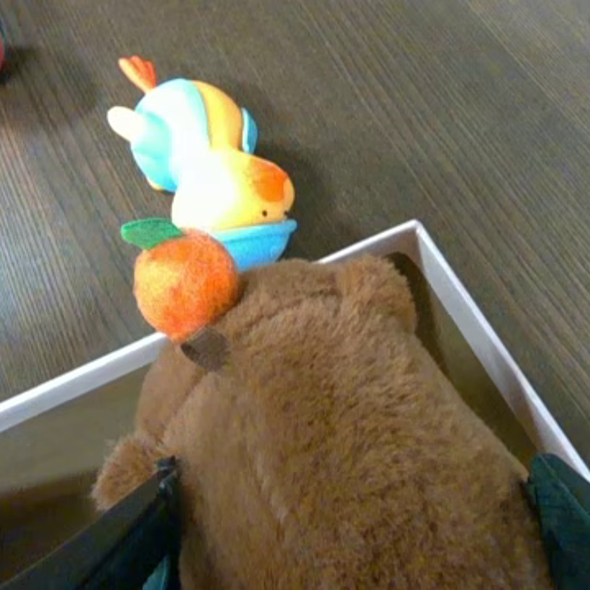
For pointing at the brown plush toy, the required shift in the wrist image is up.
